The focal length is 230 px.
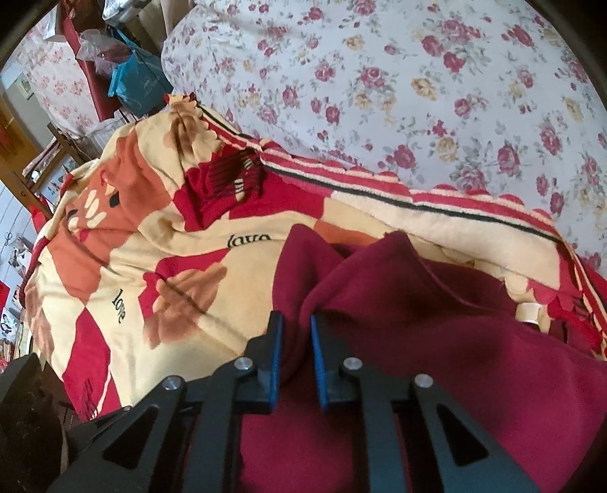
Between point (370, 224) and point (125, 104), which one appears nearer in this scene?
point (370, 224)

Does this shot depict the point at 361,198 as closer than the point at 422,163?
No

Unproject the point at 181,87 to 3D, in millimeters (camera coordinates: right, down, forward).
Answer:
(-279, -429, 409)

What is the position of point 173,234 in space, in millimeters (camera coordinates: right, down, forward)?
(-168, -35, 293)

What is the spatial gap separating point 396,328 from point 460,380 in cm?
6.3

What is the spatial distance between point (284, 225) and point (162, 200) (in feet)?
0.630

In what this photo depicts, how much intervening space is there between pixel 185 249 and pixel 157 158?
0.168 meters

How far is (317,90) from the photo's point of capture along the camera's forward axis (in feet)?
0.730

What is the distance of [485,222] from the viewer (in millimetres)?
159

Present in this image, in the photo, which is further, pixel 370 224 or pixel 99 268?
pixel 99 268

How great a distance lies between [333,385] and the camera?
0.229ft

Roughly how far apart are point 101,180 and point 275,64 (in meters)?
0.345

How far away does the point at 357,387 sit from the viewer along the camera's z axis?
69mm

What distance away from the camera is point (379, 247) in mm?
131

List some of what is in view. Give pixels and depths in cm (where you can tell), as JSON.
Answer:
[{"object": "blanket", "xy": [190, 266], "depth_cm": 25.5}, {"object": "maroon garment", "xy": [455, 341], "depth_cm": 12.7}, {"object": "teal bag", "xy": [133, 83]}]

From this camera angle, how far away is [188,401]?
0.062 metres

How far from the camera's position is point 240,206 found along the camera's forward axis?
289mm

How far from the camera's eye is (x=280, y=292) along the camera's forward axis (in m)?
0.128
